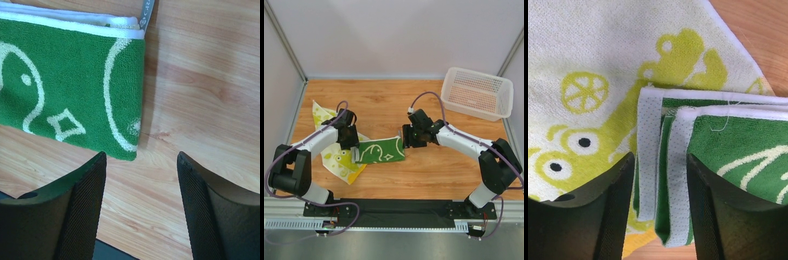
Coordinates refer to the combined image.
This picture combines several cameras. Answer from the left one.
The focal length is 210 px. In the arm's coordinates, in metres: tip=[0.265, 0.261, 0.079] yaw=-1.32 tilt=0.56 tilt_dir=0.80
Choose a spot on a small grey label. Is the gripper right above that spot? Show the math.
Small grey label: pixel (146, 11)
Spot straight below the gripper: (162, 125)
Error right in the image ≈ -0.015 m
Error up in the image ≈ 0.099 m
Image right, in the arm's axes = (cos(yaw), sin(yaw)) = (cos(-1.32), sin(-1.32)) = (0.248, -0.969)
Image up, in the arm's axes = (-sin(yaw), cos(yaw)) = (0.969, 0.248)
Move = error right × image right + error up × image up = -0.015 × (0.248, -0.969) + 0.099 × (0.969, 0.248) = (0.092, 0.039) m
New position = tip + move = (0.265, 0.261) + (0.092, 0.039) = (0.357, 0.300) m
Distance to move = √(0.092² + 0.039²) = 0.100 m
Lined up (within 0.02 m)? 0.100 ≥ 0.02, so no
